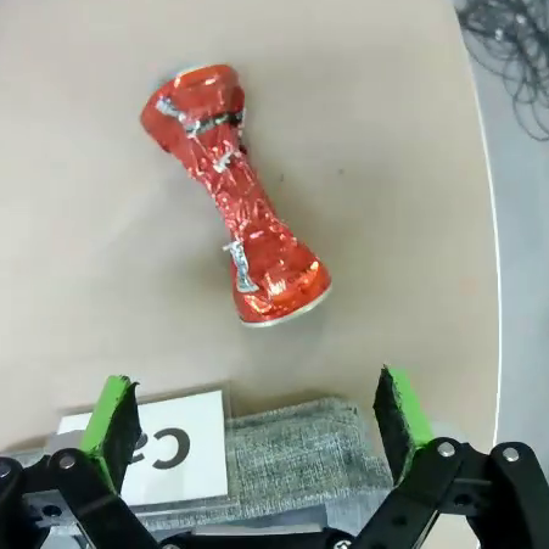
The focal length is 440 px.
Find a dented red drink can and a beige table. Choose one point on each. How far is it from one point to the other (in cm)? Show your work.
Dented red drink can: at (235, 197), depth ≈ 19.7 cm
Beige table: at (3, 234), depth ≈ 24.2 cm
Gap in the image plane ≈ 14.4 cm
Depth gap = 24.2 - 19.7 = 4.5 cm
Straight-line distance = √(gap in the image plane² + depth gap²) = √(14.4² + 4.5²) = 15.1 cm
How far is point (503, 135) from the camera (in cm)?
108.5
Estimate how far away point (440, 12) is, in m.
0.218
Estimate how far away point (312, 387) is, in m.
0.272
